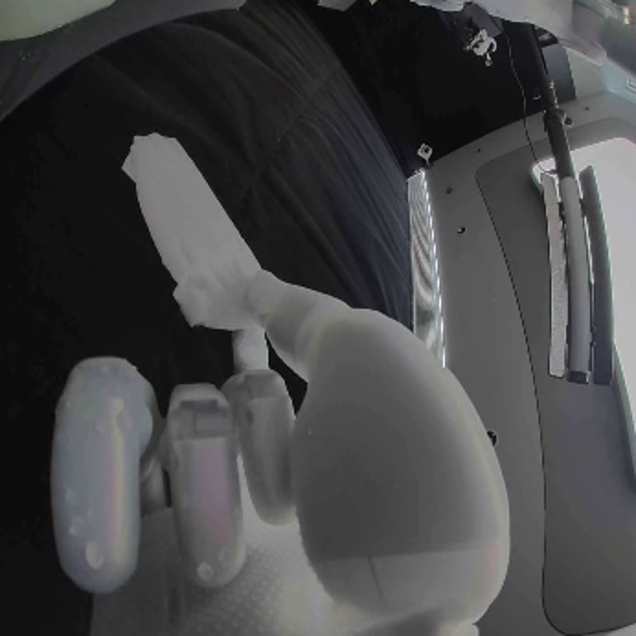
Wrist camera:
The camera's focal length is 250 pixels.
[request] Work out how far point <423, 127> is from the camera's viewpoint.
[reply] 2.32 m
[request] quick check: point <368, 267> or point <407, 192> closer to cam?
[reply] point <368, 267>
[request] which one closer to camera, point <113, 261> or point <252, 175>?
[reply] point <113, 261>
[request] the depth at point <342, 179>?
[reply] 1.37 m
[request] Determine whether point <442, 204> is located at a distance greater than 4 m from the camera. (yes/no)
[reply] no
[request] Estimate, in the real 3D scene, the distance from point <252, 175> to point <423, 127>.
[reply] 2.40 m
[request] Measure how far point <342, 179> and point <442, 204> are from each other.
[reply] 1.30 m
